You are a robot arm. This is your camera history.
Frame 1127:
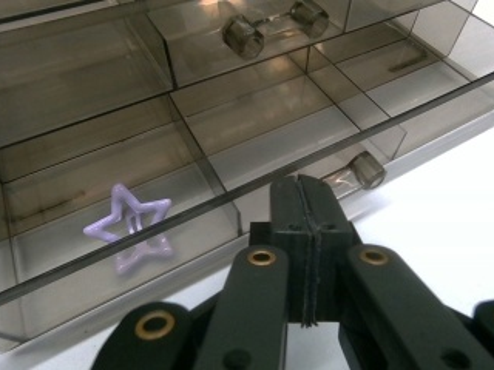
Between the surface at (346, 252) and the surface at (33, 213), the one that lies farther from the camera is the surface at (33, 213).
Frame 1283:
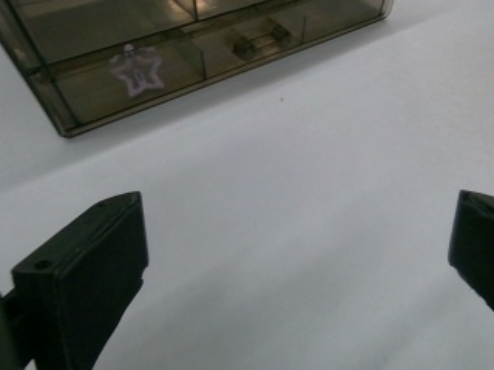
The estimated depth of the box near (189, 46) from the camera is 6.9 inches.
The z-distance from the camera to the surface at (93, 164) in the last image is 6.5 inches.
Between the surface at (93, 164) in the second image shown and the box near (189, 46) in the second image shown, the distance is 3.0 inches.
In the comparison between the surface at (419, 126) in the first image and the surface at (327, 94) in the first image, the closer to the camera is the surface at (419, 126) in the first image.
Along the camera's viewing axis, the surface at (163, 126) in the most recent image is 7.0 inches out.
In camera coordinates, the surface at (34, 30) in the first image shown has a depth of 3.3 inches.
